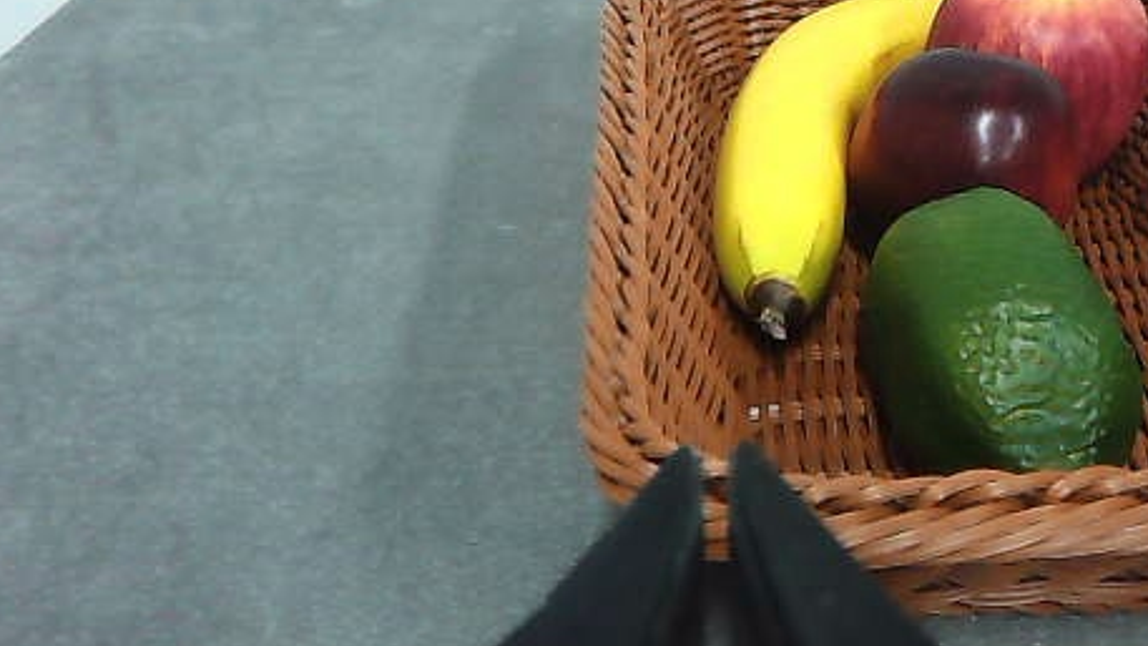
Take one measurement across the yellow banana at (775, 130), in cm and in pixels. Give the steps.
Physical size ≈ 3.8 cm
Edge pixels: (731, 112), (845, 160)
Size in pixels = √((845 - 731)² + (160 - 112)²) = 124 px
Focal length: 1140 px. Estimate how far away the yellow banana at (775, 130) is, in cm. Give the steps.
Distance = focal length · physical size / size in pixels = 1140 · 3.8 / 124 = 34.9 cm
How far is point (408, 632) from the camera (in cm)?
24.2
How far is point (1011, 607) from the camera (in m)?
0.243
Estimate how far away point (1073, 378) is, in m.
0.230
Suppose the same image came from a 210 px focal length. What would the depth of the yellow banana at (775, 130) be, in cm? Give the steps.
Distance = focal length · physical size / size in pixels = 210 · 3.8 / 124 = 6.4 cm
